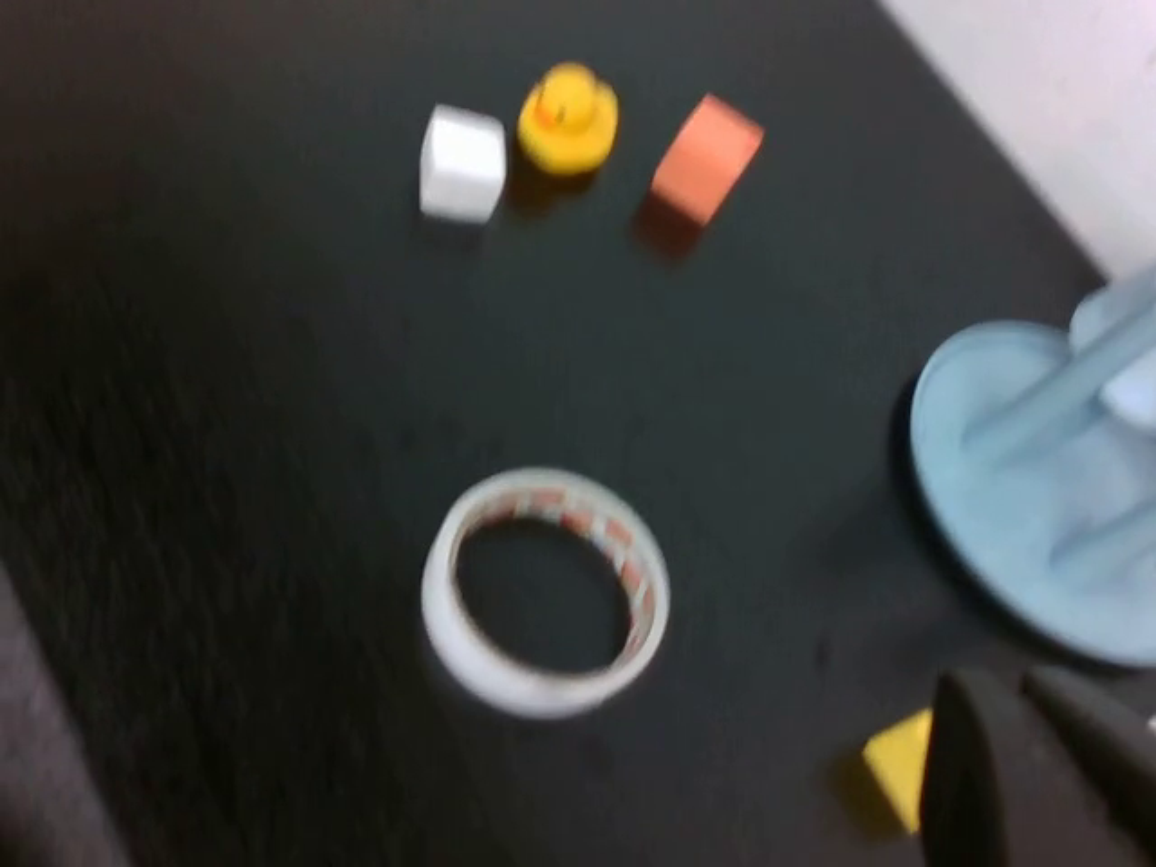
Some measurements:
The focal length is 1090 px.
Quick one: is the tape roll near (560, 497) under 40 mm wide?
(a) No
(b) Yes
(a) No
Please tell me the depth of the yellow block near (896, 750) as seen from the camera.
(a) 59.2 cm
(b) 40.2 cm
(b) 40.2 cm
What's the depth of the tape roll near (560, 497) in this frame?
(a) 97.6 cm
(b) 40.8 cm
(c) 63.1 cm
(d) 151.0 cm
(b) 40.8 cm
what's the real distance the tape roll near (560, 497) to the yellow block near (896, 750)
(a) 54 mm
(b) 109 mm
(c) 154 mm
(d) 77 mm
(c) 154 mm
